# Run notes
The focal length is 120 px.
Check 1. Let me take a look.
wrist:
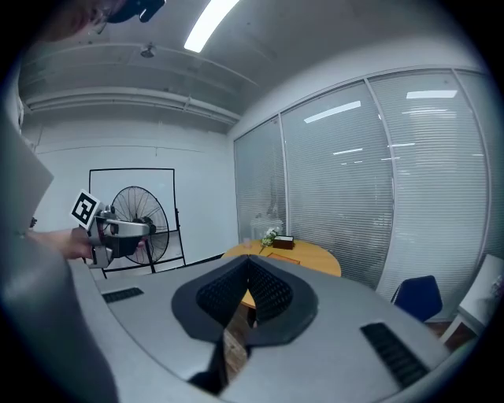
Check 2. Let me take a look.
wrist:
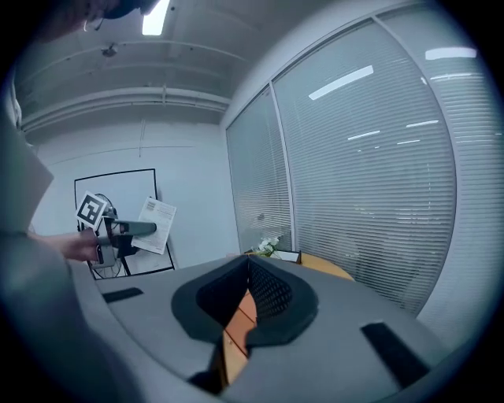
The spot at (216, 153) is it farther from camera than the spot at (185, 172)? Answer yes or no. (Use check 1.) yes
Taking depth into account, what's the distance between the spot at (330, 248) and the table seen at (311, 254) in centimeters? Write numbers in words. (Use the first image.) thirty-eight centimetres
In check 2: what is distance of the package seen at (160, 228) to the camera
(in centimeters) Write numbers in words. twenty-six centimetres
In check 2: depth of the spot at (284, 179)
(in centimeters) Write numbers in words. one hundred thirteen centimetres
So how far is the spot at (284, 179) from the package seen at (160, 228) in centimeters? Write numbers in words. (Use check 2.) one hundred seven centimetres
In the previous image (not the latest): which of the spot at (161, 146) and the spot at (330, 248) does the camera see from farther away the spot at (161, 146)
